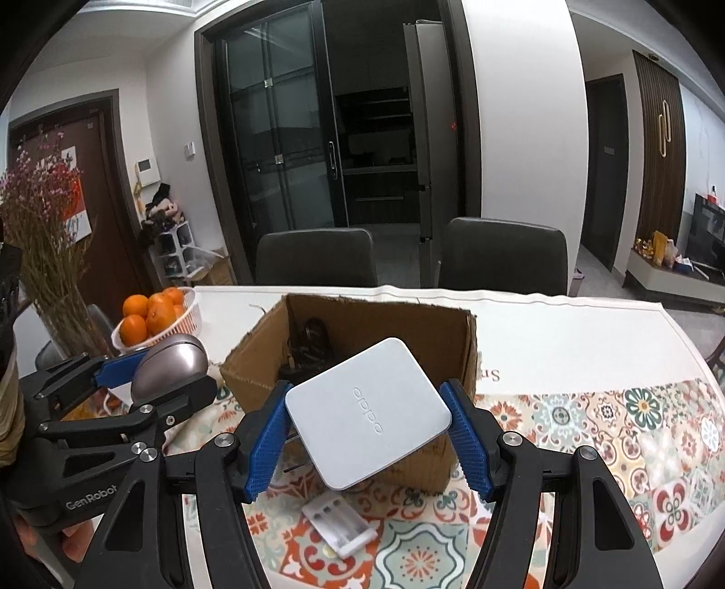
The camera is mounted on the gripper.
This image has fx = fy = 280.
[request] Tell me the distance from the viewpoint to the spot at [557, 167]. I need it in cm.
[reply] 98.0
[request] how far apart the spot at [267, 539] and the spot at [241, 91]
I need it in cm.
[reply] 194.3
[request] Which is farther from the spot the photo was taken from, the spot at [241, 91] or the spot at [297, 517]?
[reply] spot at [241, 91]
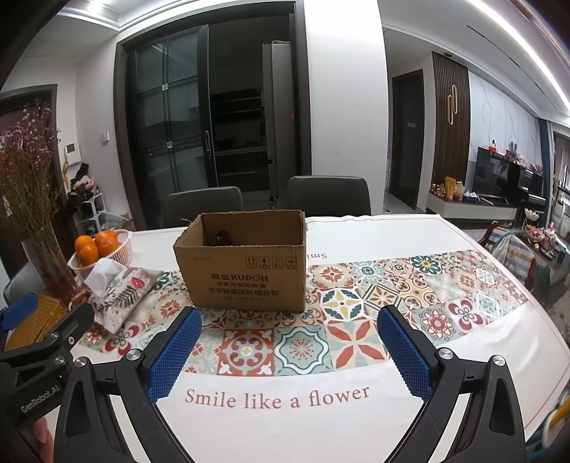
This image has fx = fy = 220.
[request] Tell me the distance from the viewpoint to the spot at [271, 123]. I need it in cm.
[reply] 152.8
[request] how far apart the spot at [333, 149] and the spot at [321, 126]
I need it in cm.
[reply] 19.1
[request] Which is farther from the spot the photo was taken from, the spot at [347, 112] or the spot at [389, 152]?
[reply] spot at [389, 152]
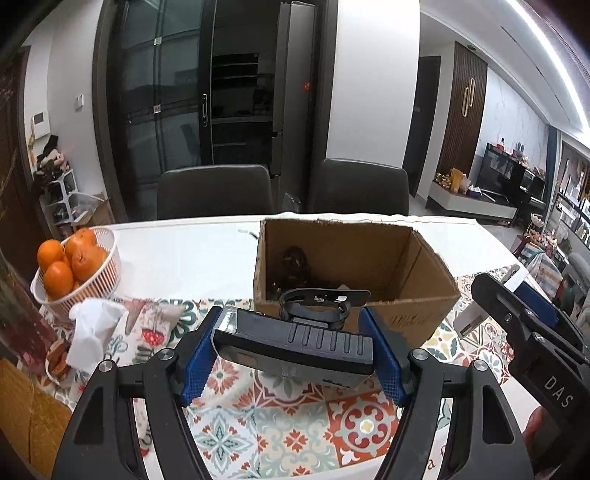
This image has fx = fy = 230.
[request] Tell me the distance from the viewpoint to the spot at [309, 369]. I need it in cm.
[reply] 8.4
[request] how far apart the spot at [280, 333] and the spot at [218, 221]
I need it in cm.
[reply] 54.4
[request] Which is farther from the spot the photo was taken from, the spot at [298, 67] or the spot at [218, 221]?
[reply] spot at [298, 67]
